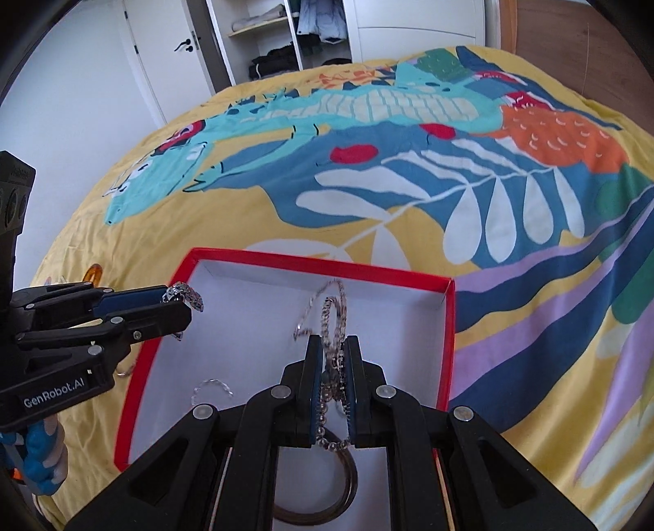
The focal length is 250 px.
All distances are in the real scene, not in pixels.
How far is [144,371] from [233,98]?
901mm

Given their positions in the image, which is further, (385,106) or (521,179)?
(385,106)

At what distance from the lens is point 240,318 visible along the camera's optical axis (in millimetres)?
189

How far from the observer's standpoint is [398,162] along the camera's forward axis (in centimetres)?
24.9

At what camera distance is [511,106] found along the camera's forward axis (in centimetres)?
30.0

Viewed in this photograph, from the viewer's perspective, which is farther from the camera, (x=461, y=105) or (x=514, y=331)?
(x=461, y=105)

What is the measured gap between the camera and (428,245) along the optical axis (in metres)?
0.196

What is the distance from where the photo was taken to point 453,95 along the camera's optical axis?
40.1 centimetres

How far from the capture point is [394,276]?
0.498 ft

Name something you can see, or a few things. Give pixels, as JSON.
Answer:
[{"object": "silver chain necklace", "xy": [333, 323]}]

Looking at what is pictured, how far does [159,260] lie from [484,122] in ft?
1.741

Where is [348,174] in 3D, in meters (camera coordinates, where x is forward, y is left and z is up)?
(0.256, -0.017, 0.113)

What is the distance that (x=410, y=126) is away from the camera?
314mm

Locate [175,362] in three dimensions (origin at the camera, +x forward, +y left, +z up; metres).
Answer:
(0.177, 0.134, -0.071)

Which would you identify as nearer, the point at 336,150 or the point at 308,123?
the point at 336,150

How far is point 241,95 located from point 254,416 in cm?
95.8

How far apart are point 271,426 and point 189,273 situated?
17.0 cm

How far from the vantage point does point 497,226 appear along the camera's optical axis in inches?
7.61
